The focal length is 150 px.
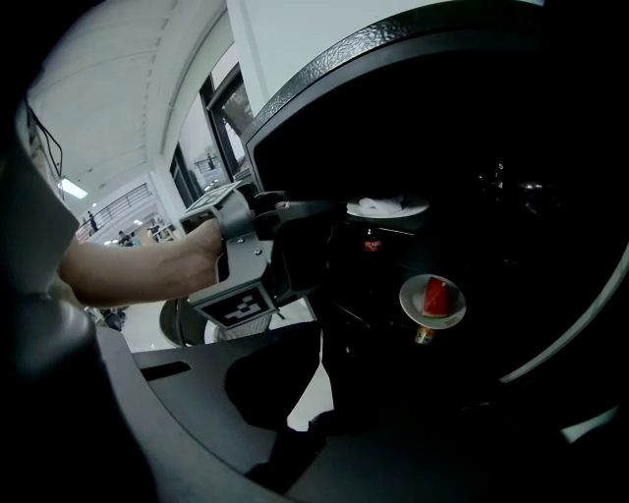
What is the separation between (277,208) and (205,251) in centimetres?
7.5

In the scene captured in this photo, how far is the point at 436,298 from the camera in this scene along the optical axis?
22.4cm

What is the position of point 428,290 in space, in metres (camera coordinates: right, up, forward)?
(0.213, -0.084, 0.256)

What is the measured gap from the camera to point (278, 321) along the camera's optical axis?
3.464 feet

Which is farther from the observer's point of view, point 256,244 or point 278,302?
point 278,302

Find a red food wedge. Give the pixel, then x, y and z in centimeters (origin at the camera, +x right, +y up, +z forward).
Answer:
(432,302), at (20.2, -9.9, 22.8)

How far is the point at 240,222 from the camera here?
10.7 cm

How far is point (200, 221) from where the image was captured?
4.95 inches

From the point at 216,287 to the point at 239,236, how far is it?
0.149 ft

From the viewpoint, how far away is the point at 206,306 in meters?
0.078

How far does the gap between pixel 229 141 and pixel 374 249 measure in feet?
5.112

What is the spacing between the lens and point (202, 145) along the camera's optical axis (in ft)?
4.051

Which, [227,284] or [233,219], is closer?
[227,284]

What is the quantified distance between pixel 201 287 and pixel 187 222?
80 mm

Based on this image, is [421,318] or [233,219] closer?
[233,219]

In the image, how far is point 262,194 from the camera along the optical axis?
0.464 feet

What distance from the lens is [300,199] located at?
0.139 metres

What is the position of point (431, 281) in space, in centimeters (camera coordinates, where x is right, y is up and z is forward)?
(22.4, -6.8, 26.3)
